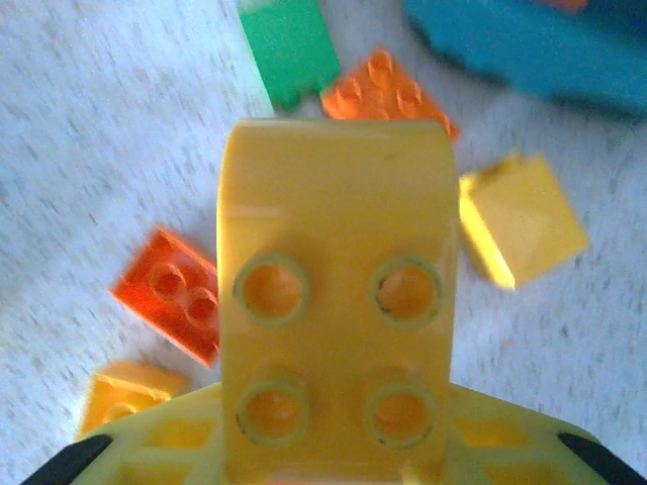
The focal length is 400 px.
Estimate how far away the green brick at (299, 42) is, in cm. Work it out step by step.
Real size ≈ 3.1 cm
Edge pixels: (254, 59), (328, 32)
Size in the image = √((328 − 254)² + (59 − 32)²) = 79 px
Distance from the camera = focal length × real size / size in the image = 400 × 3.1 / 79 = 15.7 cm
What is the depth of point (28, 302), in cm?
17.0
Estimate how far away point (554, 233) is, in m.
0.140
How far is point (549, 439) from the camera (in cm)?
6.1
